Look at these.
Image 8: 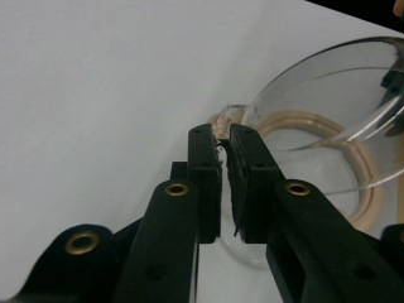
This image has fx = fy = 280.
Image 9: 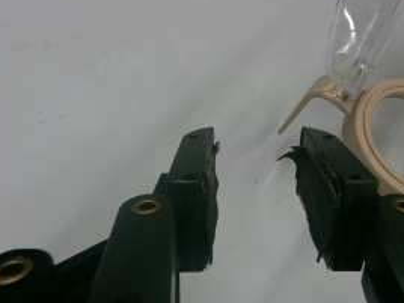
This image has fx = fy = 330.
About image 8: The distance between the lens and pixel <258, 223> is 3 in.
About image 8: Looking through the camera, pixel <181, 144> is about 10 in away.
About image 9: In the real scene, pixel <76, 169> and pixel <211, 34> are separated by 7 in, point to point.
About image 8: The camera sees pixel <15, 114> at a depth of 10 in.
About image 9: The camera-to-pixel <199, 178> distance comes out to 3 in.
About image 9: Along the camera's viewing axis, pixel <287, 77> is 12 in out.
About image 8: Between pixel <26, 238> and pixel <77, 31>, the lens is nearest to pixel <26, 238>.
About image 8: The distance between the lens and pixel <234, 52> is 13 in.
